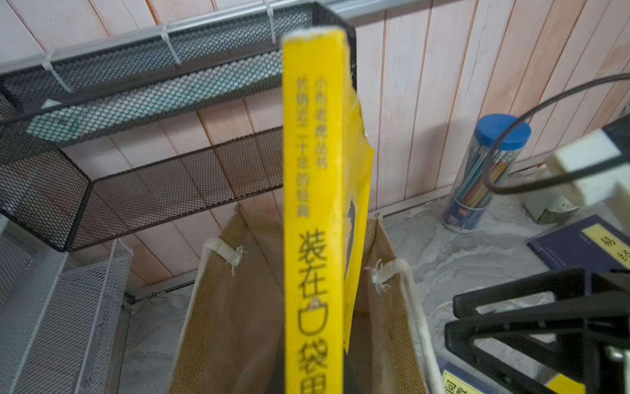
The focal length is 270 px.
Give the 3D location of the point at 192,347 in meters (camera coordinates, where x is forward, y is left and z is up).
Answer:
(0.240, 0.114, -0.132)

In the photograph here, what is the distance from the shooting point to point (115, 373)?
0.423 metres

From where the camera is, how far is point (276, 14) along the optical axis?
299mm

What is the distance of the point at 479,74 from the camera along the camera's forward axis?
463 mm

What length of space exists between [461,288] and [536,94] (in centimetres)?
38.3

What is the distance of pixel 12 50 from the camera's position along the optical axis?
27.3 centimetres

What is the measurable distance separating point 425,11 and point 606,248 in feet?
1.503

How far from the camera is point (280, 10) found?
0.980 feet

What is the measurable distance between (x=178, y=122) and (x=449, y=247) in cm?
49.2

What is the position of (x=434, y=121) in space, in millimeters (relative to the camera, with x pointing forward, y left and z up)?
(499, -220, 129)

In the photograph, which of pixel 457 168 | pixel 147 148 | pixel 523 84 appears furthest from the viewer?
pixel 457 168

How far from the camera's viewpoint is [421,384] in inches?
7.26

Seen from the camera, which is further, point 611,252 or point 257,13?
point 611,252

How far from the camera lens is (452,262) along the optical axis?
475 mm

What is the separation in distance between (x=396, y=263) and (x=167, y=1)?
342mm

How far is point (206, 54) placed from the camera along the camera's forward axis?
11.51 inches

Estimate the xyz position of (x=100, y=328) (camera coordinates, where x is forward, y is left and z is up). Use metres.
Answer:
(0.307, 0.256, -0.147)

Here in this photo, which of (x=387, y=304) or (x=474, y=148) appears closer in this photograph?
(x=387, y=304)

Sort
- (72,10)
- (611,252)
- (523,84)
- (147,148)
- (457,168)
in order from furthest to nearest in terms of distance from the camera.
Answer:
1. (457,168)
2. (523,84)
3. (611,252)
4. (147,148)
5. (72,10)

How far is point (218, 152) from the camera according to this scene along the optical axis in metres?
0.392

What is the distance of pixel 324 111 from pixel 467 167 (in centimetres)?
45.2

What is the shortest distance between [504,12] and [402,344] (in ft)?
1.533

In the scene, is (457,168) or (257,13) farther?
(457,168)
